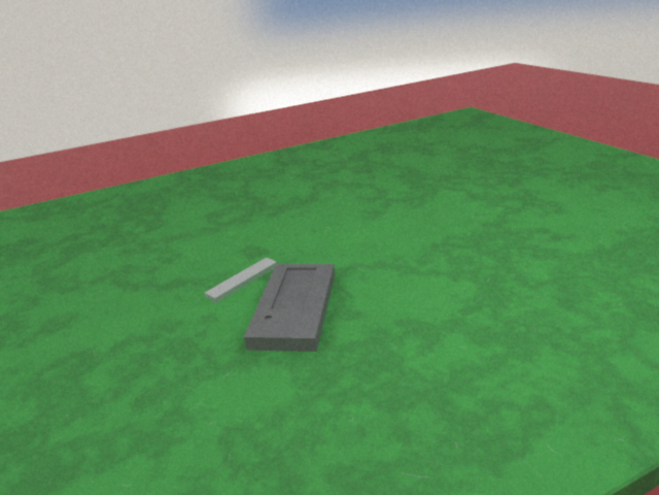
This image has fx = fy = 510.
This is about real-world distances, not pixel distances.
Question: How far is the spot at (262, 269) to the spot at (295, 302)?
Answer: 97 millimetres

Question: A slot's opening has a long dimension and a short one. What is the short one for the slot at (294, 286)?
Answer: 36 millimetres

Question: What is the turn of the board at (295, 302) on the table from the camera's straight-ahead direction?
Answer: 11 deg

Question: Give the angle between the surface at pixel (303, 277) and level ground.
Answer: 0 deg

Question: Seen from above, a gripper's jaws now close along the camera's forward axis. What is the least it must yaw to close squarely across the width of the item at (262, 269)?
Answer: 48 deg

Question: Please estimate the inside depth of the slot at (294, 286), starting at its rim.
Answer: 4 millimetres

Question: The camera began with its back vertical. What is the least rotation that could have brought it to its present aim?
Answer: 29 deg

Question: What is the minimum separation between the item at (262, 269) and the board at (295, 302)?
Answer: 16 millimetres

